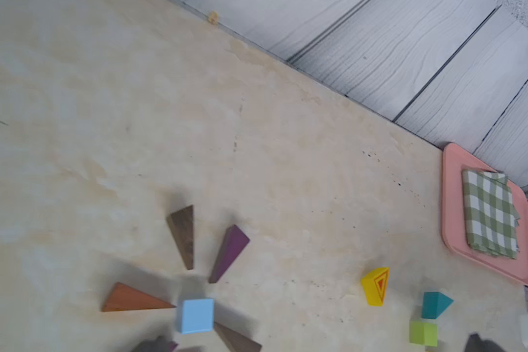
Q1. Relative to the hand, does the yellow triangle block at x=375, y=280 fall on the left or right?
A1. Looks like right.

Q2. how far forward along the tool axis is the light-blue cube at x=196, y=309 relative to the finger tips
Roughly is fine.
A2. About 17 centimeters, forward only.

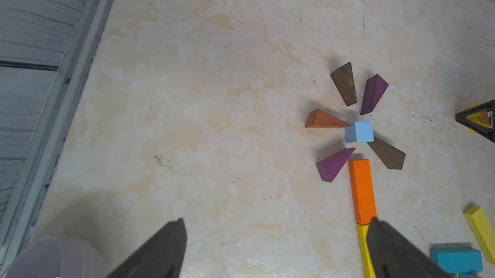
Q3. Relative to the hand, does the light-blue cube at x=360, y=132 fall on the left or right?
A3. Looks like right.

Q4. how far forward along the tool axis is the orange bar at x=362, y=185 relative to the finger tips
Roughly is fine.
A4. About 17 centimeters, forward only.

